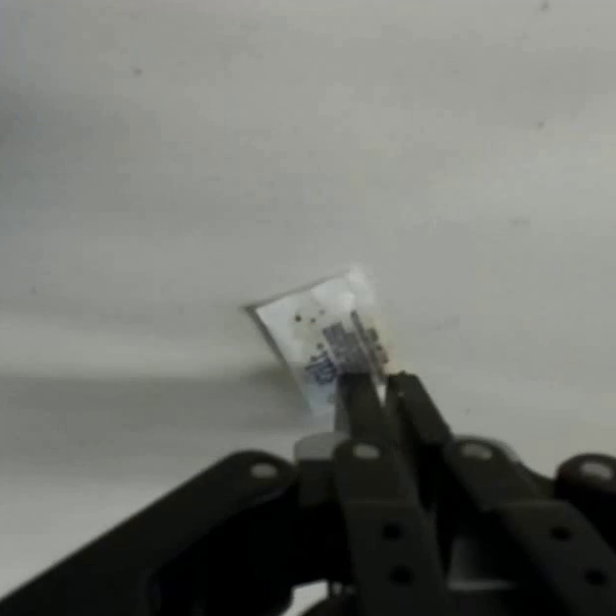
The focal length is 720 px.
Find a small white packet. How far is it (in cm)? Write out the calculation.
Location: (320, 322)
Opposite edges: (284, 363), (377, 312)
Apparent size = √((377 − 284)² + (363 − 312)²) = 106 px
Physical size ≈ 2.6 cm
Depth = focal length × physical size ÷ apparent size = 720 × 2.6 ÷ 106 = 17.7 cm
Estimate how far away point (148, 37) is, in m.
0.137
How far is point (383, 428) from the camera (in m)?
0.142
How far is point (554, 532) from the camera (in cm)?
9.7
